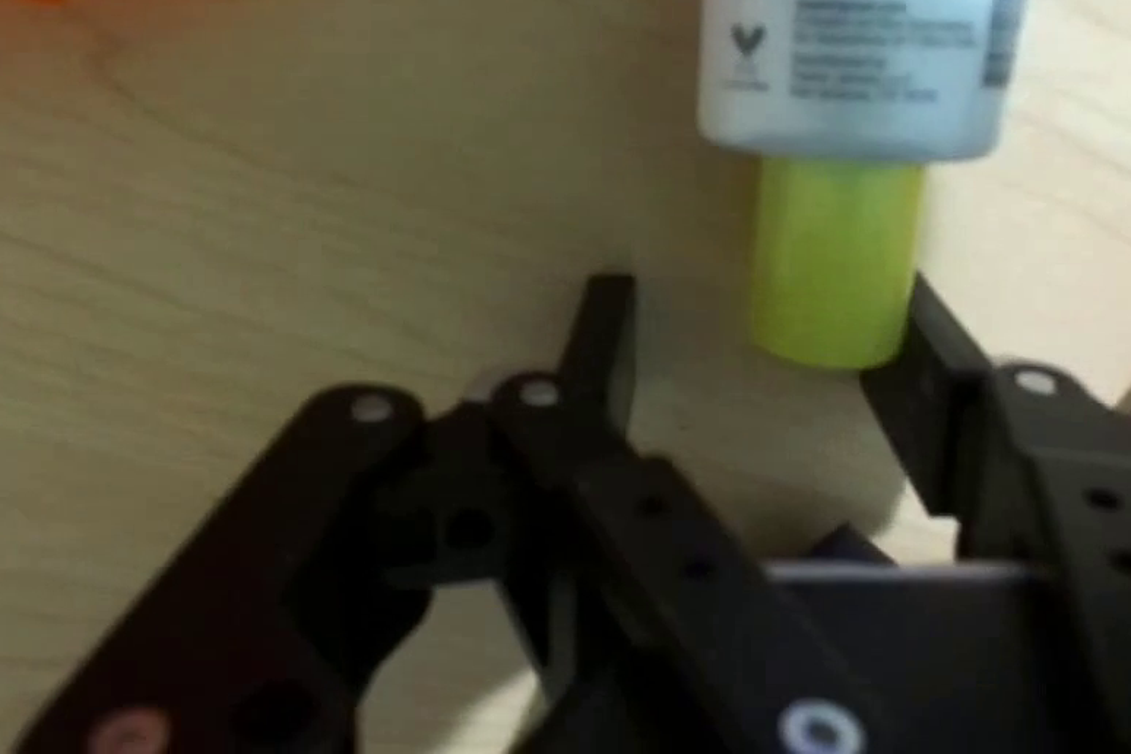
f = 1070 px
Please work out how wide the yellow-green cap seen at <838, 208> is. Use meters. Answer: About 0.021 meters.
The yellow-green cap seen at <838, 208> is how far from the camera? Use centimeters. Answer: About 13.4 centimeters.
